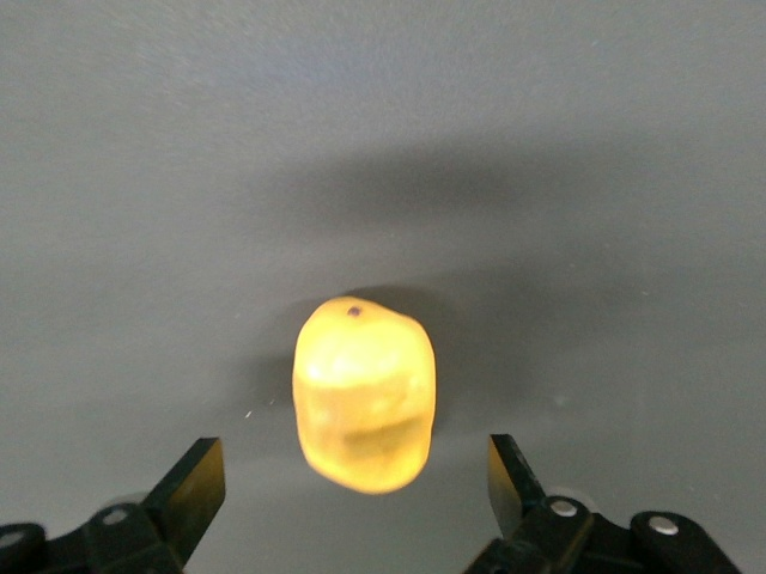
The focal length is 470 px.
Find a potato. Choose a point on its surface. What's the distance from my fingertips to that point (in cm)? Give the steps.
Where the fingertips would meet: pixel (357, 467), depth ≈ 16.4 cm
Potato: pixel (362, 396), depth ≈ 18.0 cm
Forward = object depth - fingertip depth = 18.0 - 16.4 = 1.6 cm
Right of the fingertips ≈ 0.1 cm
Down from the fingertips ≈ -2.2 cm
Total distance = √(forward² + right² + down²) = √(1.6² + 0.1² + (-2.2)²) = 2.7 cm
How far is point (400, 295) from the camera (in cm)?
20.8
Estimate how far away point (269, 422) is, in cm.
23.3
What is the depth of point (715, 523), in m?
0.283
